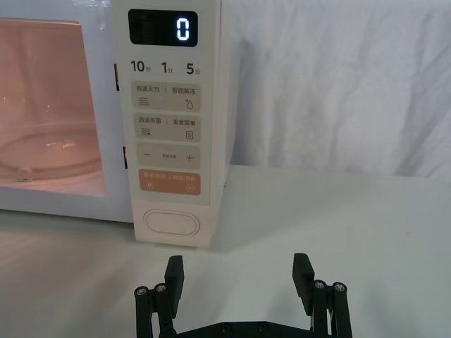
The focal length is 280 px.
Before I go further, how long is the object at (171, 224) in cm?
5.8
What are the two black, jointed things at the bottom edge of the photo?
They are the fingers of a gripper.
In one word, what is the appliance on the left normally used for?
Heating
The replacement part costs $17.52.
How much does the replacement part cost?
$17.52
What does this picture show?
A white microwave with a lit interior stands on a pale surface in front of a white cloth, with black gripper fingers at the bottom edge.
